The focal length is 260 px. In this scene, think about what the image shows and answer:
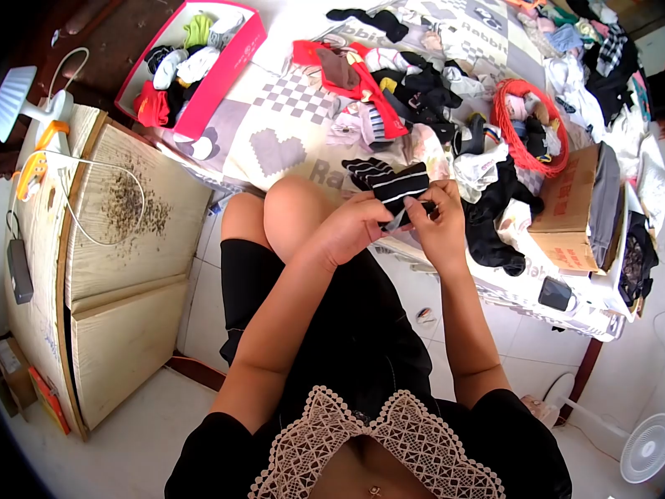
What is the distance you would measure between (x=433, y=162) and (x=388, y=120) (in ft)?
0.413

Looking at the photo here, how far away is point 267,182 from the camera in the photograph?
0.507m

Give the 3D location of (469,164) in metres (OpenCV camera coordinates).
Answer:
(0.300, -0.189, 0.488)

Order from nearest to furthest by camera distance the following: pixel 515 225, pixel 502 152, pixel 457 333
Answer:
pixel 457 333, pixel 502 152, pixel 515 225

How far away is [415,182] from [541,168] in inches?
16.83

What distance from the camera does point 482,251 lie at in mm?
512

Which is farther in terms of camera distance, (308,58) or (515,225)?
(515,225)

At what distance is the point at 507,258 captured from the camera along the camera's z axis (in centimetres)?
49.0

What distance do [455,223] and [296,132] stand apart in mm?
370

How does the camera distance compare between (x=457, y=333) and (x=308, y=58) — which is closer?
(x=457, y=333)

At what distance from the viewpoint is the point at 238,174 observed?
0.501 metres

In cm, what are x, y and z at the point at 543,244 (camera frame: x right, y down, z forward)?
(54.6, -1.2, 50.2)

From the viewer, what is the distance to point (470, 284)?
1.003 feet

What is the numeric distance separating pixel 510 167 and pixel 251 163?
590mm

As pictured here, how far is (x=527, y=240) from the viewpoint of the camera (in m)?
0.528

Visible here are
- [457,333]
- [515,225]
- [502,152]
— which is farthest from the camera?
[515,225]

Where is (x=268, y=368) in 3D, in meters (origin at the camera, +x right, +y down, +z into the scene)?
(-0.089, 0.159, 0.312)

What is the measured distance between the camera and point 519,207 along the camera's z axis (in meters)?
0.498

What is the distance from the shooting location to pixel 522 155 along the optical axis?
0.450m

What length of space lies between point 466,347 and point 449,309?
7.1 centimetres

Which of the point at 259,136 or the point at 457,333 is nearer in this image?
the point at 457,333

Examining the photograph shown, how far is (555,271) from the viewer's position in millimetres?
540

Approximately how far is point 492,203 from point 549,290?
2.001 feet
